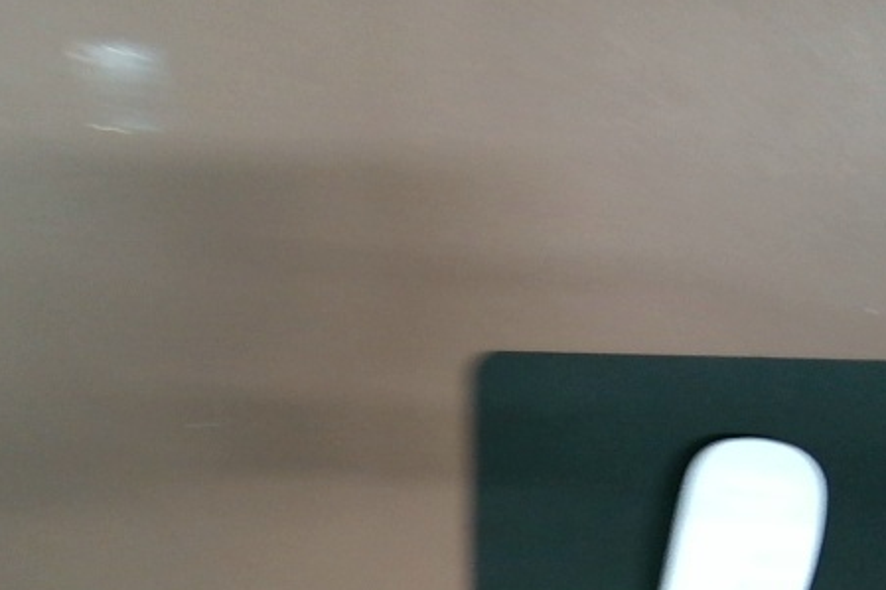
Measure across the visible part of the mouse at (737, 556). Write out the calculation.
Actual size ≈ 6.4 cm
Opposite edges: (670, 542), (813, 572)
Size in pixels = sqrt((813 - 670)^2 + (572 - 542)^2) = 146 px
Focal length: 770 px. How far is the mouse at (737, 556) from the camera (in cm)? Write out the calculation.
Depth = focal length * actual size / size in pixels = 770 * 6.4 / 146 = 33.8 cm
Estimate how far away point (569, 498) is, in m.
0.33
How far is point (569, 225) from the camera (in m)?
0.29
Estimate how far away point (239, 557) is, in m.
0.35
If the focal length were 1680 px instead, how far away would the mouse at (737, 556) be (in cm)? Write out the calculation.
Depth = focal length * actual size / size in pixels = 1680 * 6.4 / 146 = 73.6 cm
